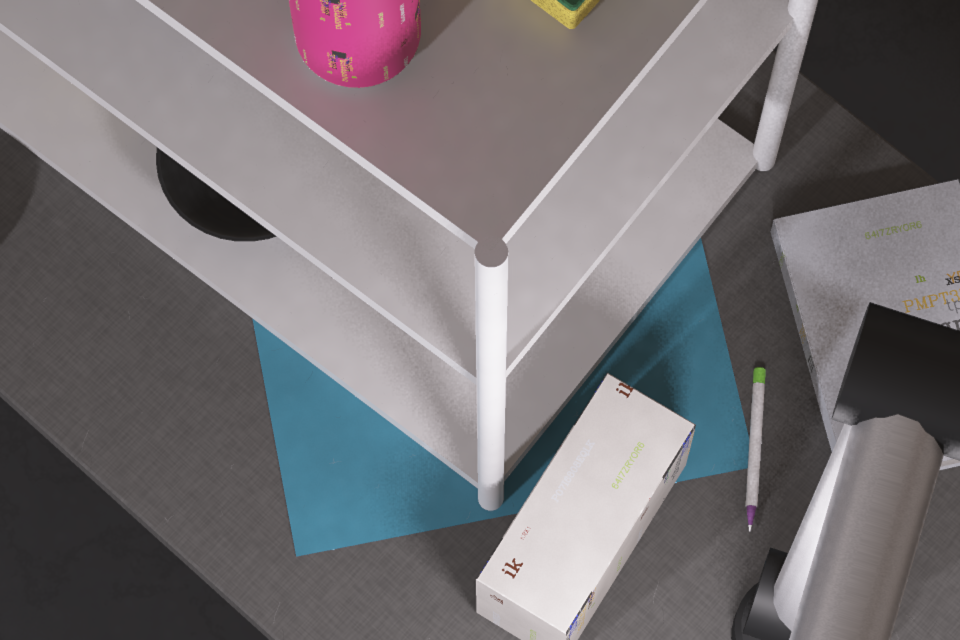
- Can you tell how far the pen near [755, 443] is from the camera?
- 1.87 m
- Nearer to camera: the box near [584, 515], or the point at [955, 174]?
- the box near [584, 515]
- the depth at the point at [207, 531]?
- 1.86 m
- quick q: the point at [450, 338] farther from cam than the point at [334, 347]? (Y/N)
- N
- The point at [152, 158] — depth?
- 1.93 m
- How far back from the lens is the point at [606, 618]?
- 1.84 m
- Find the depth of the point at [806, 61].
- 2.70 m
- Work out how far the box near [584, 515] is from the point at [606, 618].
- 0.11 m
